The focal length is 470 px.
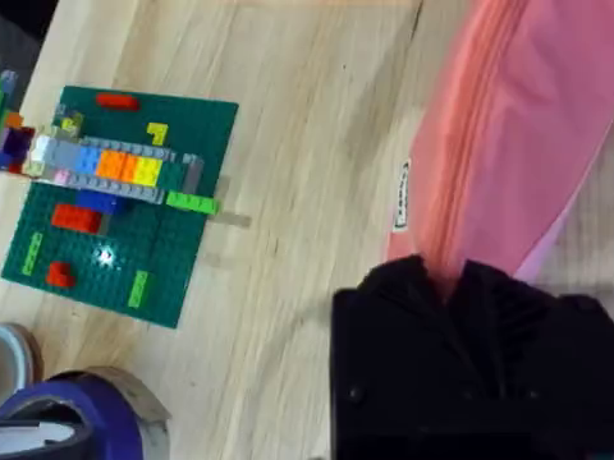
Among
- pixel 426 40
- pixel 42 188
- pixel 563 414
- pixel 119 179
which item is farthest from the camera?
pixel 42 188

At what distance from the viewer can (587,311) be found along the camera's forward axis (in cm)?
12.8

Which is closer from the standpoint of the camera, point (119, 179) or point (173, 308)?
point (119, 179)

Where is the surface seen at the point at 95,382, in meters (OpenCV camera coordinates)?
(-0.126, 0.091, 0.281)

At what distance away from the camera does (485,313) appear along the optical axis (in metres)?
0.13

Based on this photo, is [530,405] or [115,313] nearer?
[530,405]

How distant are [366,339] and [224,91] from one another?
0.27m

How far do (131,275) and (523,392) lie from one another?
282 mm

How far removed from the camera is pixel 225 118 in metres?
0.33

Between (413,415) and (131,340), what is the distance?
0.875 feet

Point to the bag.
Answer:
(518, 115)

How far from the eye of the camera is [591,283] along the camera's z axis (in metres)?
0.24

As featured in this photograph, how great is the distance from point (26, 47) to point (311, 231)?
1872 millimetres

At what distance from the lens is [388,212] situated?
0.28 meters

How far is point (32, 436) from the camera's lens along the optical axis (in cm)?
26.6

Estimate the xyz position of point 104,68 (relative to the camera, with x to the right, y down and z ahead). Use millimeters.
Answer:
(-163, -130, 382)

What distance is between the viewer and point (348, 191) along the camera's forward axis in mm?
293

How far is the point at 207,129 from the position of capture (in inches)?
13.18
